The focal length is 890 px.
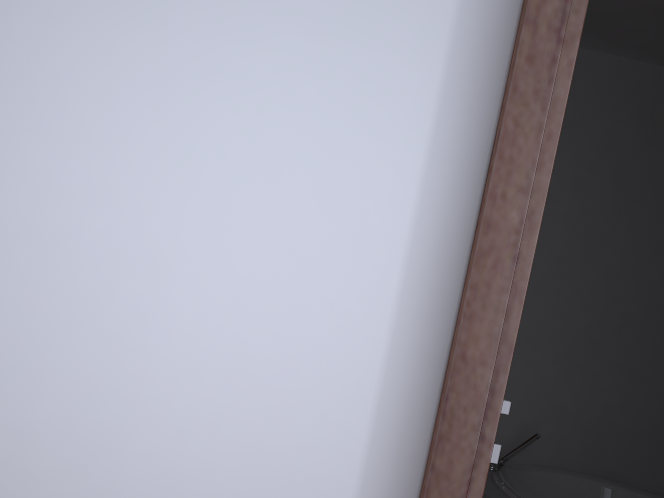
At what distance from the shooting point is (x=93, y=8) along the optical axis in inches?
45.7

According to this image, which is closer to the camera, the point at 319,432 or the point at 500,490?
the point at 319,432

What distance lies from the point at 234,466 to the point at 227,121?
1.53 feet

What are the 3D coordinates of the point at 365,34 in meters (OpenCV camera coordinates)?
(0.04, -0.29, 1.21)

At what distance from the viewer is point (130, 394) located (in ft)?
3.87

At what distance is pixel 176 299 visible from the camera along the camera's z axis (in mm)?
1185

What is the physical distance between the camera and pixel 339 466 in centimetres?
122

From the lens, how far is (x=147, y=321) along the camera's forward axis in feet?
3.87

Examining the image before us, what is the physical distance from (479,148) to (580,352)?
300 cm

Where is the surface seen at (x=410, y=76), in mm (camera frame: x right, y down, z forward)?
(105, -232, 1215)

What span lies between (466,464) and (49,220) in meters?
0.64

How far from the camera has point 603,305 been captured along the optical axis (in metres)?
4.03

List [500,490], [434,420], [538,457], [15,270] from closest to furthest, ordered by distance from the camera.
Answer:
1. [15,270]
2. [434,420]
3. [500,490]
4. [538,457]

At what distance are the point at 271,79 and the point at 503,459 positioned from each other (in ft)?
9.74

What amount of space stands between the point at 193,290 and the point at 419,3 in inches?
19.3

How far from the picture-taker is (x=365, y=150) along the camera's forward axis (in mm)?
1211

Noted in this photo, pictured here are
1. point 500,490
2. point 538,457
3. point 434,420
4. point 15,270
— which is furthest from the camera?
point 538,457

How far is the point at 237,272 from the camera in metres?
1.19

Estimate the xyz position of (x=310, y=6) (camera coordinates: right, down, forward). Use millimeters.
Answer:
(-29, -322, 1196)

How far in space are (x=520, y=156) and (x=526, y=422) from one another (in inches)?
119

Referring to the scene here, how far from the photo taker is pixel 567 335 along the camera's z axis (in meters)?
4.02

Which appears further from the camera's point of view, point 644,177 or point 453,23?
point 644,177
